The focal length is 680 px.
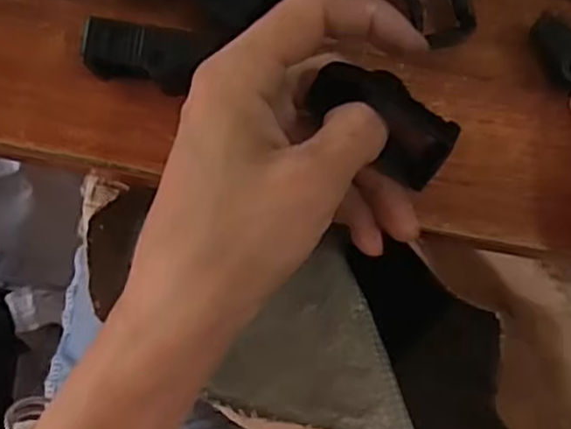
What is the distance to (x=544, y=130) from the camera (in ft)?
0.847

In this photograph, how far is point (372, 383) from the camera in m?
0.336

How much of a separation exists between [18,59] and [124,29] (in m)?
0.053

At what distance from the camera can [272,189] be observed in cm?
19.2

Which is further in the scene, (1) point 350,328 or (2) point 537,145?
(1) point 350,328

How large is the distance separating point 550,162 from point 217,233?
14.1cm

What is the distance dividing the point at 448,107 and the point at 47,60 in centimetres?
15.7

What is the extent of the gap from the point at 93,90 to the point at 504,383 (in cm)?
23.7

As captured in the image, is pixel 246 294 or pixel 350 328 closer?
pixel 246 294

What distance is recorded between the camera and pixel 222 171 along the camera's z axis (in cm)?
19.2

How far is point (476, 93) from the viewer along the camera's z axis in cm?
26.4

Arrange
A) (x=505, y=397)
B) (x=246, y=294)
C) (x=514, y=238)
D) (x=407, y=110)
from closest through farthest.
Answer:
(x=246, y=294) < (x=407, y=110) < (x=514, y=238) < (x=505, y=397)

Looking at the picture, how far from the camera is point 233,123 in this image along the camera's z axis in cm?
19.7

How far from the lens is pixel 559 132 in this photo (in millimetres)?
257

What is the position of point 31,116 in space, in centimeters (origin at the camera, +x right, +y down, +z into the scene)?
(-9.7, -3.7, 27.3)

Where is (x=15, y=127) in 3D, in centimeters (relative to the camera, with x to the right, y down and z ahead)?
(-10.2, -3.3, 27.2)

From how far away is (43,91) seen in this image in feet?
0.906

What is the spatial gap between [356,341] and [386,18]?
0.186m

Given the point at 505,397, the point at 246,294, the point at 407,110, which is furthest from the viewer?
the point at 505,397

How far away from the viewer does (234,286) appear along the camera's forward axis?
19.3cm

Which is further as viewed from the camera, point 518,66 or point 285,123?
point 518,66

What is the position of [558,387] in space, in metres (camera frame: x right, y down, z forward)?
(0.140, 0.089, 0.336)
